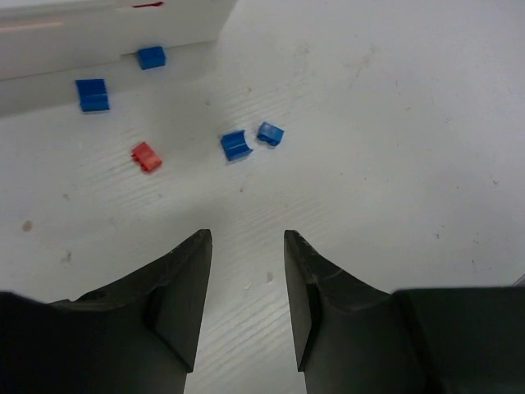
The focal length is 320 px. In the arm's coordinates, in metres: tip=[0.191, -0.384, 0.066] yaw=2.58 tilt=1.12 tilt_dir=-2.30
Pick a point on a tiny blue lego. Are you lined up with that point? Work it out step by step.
Tiny blue lego: pixel (235, 148)
Going straight down, the gripper lands at: (225, 245)
Offset right in the image ≈ 0.004 m
Offset up in the image ≈ 0.063 m
Image right, in the arm's axes = (cos(yaw), sin(yaw)) = (cos(2.58), sin(2.58)) = (-0.846, 0.533)
Image up, in the arm's axes = (-sin(yaw), cos(yaw)) = (-0.533, -0.846)
Move = offset right × image right + offset up × image up = 0.004 × (-0.846, 0.533) + 0.063 × (-0.533, -0.846) = (-0.037, -0.051) m
Target = tip + move = (0.191, -0.384) + (-0.037, -0.051) = (0.154, -0.435) m
Length of the move = √((-0.037)² + (-0.051)²) = 0.063 m
Lined up (within 0.02 m)? 0.063 ≥ 0.02, so no
